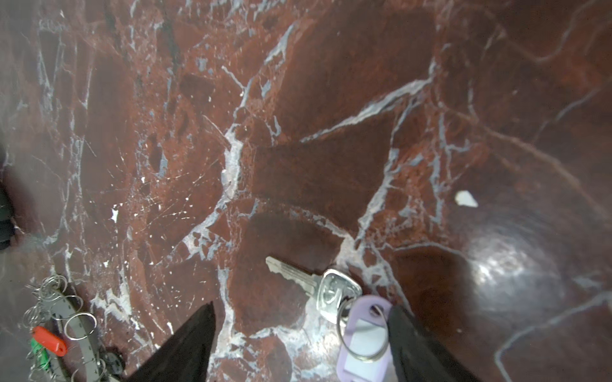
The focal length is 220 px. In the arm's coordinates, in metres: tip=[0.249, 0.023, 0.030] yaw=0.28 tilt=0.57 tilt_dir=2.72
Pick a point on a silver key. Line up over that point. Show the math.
Silver key: pixel (332, 287)
Going straight down, the gripper lands at: (313, 289)
Error right in the picture ≈ 0.010 m
Error up in the picture ≈ 0.002 m
Picture right, in the arm's axes = (cos(yaw), sin(yaw)) = (cos(0.28), sin(0.28)) = (0.961, 0.276)
Picture up, in the arm's axes = (-sin(yaw), cos(yaw)) = (-0.276, 0.961)
Move = error right * picture right + error up * picture up = 0.010 * (0.961, 0.276) + 0.002 * (-0.276, 0.961) = (0.009, 0.005) m
New position = tip + move = (0.249, 0.023) + (0.009, 0.005) = (0.258, 0.028) m
Distance to move = sqrt(0.009^2 + 0.005^2) = 0.010 m
Lined up already (within 0.02 m)? 0.010 < 0.02, so yes
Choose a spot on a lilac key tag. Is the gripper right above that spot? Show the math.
Lilac key tag: pixel (362, 365)
Going straight down, the gripper lands at: (313, 289)
Error right in the picture ≈ 0.026 m
Error up in the picture ≈ -0.028 m
Picture right, in the arm's axes = (cos(yaw), sin(yaw)) = (cos(0.28), sin(0.28)) = (0.961, 0.276)
Picture up, in the arm's axes = (-sin(yaw), cos(yaw)) = (-0.276, 0.961)
Move = error right * picture right + error up * picture up = 0.026 * (0.961, 0.276) + (-0.028) * (-0.276, 0.961) = (0.033, -0.020) m
New position = tip + move = (0.249, 0.023) + (0.033, -0.020) = (0.282, 0.003) m
Distance to move = sqrt(0.033^2 + (-0.020)^2) = 0.039 m
Lined up (within 0.02 m)? 0.039 >= 0.02, so no
